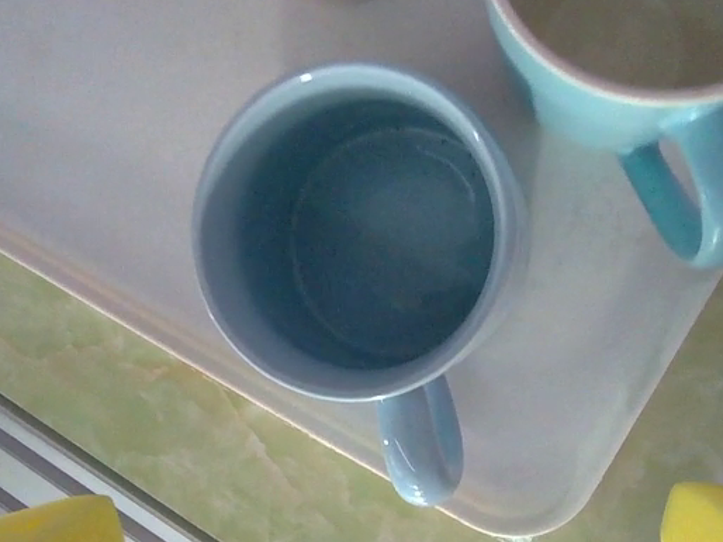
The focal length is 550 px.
**Question:** In pixel coordinates, is x of the blue cup at (x=357, y=230) minus x of the metal rail at (x=11, y=442) negative or positive?
[1] negative
[2] positive
**Answer:** 2

**Question:** With the camera looking straight north, which compass direction, east or west, leads from the blue cup at (x=357, y=230) toward the metal rail at (x=11, y=442)?
[1] west
[2] east
**Answer:** 1

**Question:** If a scanner read this picture from top to bottom, which of the metal rail at (x=11, y=442) or the blue cup at (x=357, y=230) would get scanned first?
[1] the metal rail
[2] the blue cup
**Answer:** 2

**Question:** Going from the bottom of the image toward the top, which do you get to later: the blue cup at (x=357, y=230) or the metal rail at (x=11, y=442)?
[1] the blue cup
[2] the metal rail
**Answer:** 1

